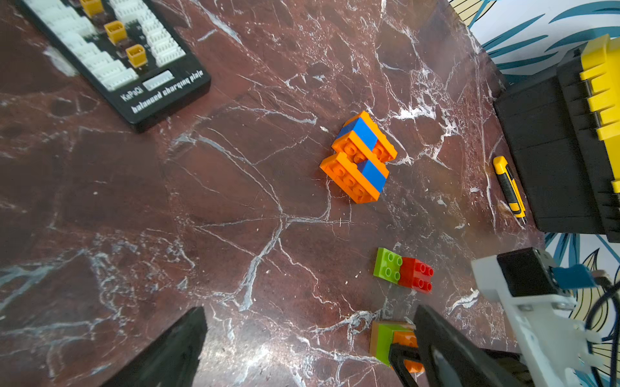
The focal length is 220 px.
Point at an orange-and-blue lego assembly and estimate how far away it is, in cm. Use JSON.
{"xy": [356, 168], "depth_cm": 21.9}
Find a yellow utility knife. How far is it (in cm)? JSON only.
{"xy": [502, 170], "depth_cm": 44.1}
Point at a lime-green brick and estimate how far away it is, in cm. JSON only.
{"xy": [388, 262], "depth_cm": 25.6}
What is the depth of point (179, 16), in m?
0.18
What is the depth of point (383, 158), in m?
0.26
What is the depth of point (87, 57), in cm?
13.5
